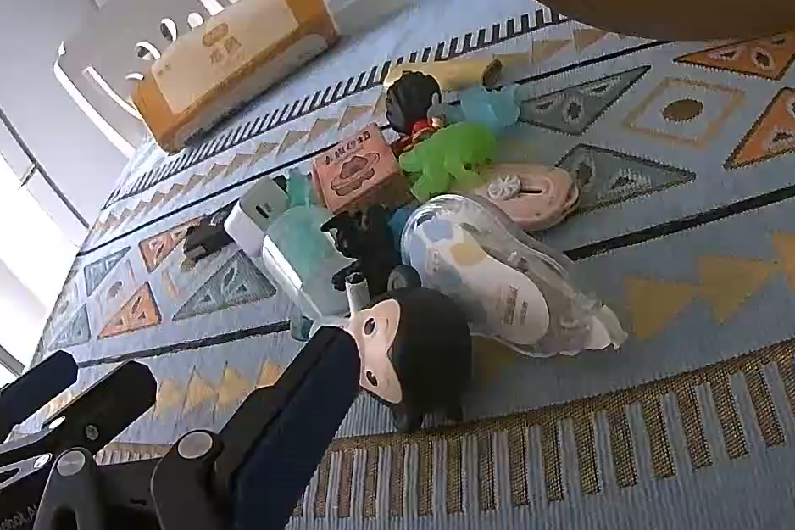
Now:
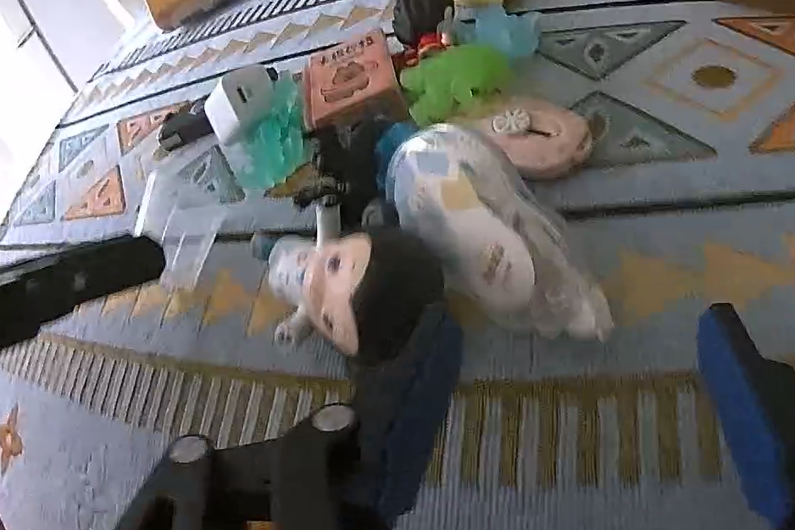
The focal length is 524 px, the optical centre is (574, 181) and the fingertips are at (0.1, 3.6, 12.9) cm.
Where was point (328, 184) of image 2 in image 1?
[353, 264]
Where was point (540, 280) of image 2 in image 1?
[553, 311]
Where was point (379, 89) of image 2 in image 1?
[384, 176]
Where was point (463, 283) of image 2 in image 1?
[485, 326]
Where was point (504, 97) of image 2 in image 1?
[495, 165]
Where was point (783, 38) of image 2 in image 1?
[740, 61]
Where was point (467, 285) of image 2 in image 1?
[489, 327]
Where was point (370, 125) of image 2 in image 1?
[381, 209]
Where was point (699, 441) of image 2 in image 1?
[721, 424]
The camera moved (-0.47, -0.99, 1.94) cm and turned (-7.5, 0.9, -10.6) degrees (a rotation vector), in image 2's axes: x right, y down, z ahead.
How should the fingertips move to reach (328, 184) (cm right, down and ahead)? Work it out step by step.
Match in image 1: (353, 264)
Lens distortion: too large to triangulate
Depth ≈ 16.5 cm
Right of the camera ≈ -8.4 cm
Down from the camera ≈ 0.1 cm
From the fingertips = (right, down, depth) - fingertips = (-8.4, 0.1, 16.5) - (0.1, 3.6, 12.9) = (-8.5, -3.5, 3.6) cm
If I closed now, would that point be between the fingertips? no
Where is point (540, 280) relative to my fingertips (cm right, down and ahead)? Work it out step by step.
Match in image 1: (553, 311)
Lens distortion: small
With the camera's turn undone = (553, 311) rotated by (7.5, -0.9, 10.6) degrees = (529, 234)
Parallax in y = 234 - 280 = -46 px
Pixels from centre = 234 - 181 = 53 px
Depth = (focal length × move down - pixels from centre × move ahead) / parallax = (524 × (-0.99) - 53 × 1.94) / (-46) = (-518.76 - 102.82) / (-46) = -621.58 / (-46) = 13.5 cm
Right of the camera = (x - centre x) × depth / focal length = (540 - 574) × 13.5 / 524 = -0.9 cm
Down from the camera = (y - centre y) × depth / focal length = (280 - 181) × 13.5 / 524 = 2.6 cm
From the fingertips = (right, down, depth) - fingertips = (-0.9, 2.6, 13.5) - (0.1, 3.6, 12.9) = (-1.0, -1.0, 0.6) cm
If I closed now, would that point be between the fingertips? maybe
